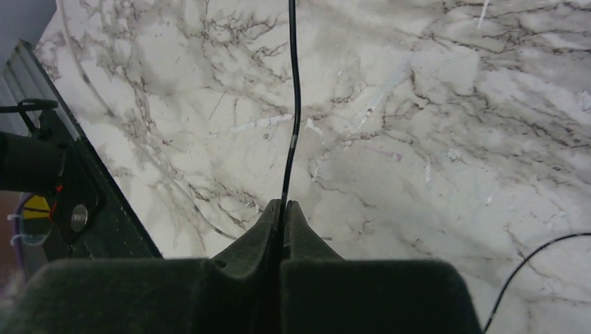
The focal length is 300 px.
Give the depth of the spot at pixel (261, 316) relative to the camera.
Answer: 5.9 cm.
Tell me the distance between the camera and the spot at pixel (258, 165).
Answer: 24.4 cm.
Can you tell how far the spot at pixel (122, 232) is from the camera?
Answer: 30.4 cm.
